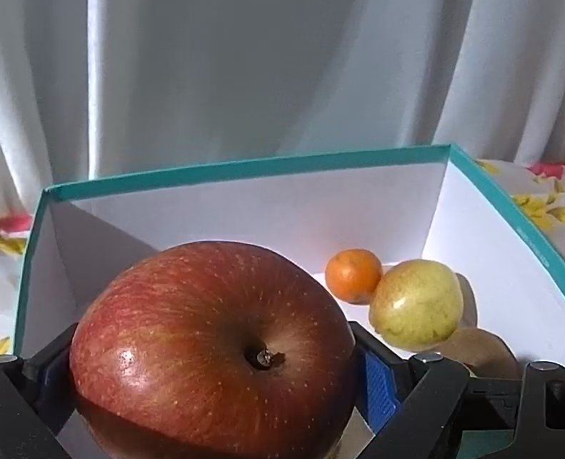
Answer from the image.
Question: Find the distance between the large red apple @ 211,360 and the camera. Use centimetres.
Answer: Around 9.9 cm

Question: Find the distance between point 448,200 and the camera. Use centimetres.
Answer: Around 38.3 cm

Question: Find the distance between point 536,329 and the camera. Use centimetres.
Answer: Around 29.9 cm

